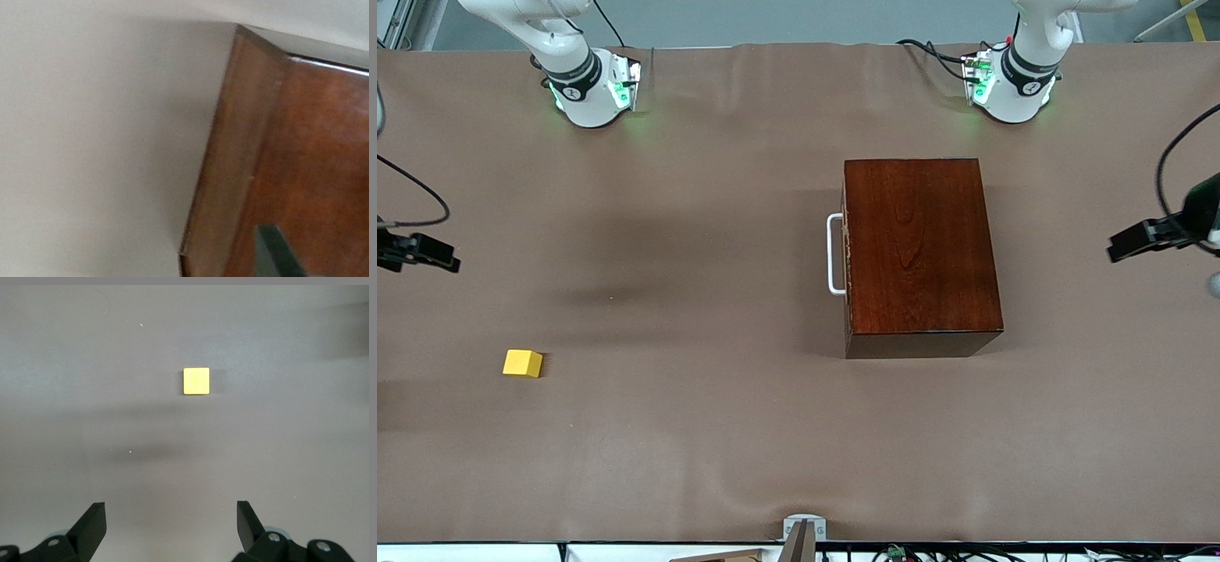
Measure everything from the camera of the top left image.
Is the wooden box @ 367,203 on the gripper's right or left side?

Right

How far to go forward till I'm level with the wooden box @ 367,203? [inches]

8.9 in

